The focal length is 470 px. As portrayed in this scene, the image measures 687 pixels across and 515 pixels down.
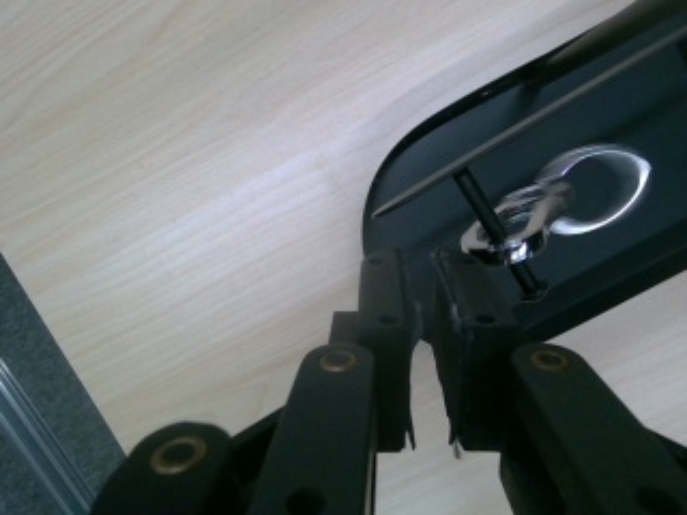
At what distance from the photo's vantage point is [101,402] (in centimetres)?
34.0

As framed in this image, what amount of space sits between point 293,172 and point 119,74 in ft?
0.42

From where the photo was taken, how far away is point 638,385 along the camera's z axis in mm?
302

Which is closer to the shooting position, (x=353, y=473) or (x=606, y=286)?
(x=353, y=473)

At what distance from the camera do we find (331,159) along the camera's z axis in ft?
0.99

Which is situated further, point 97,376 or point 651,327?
point 97,376

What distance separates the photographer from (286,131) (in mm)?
302

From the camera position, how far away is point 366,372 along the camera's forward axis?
0.228 ft

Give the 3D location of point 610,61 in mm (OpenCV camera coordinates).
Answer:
(167, -123, 278)

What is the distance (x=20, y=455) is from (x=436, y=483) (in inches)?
47.46

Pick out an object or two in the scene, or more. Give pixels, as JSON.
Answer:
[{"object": "key ring", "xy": [550, 209]}]

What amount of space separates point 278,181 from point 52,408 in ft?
3.59

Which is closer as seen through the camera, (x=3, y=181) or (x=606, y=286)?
(x=606, y=286)

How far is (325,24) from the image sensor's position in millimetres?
291

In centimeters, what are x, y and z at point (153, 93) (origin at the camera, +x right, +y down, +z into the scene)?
(-12.1, -10.5, 30.6)

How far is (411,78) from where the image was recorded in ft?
0.95

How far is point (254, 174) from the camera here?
1.009 feet

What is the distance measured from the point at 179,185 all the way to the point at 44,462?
1150 mm
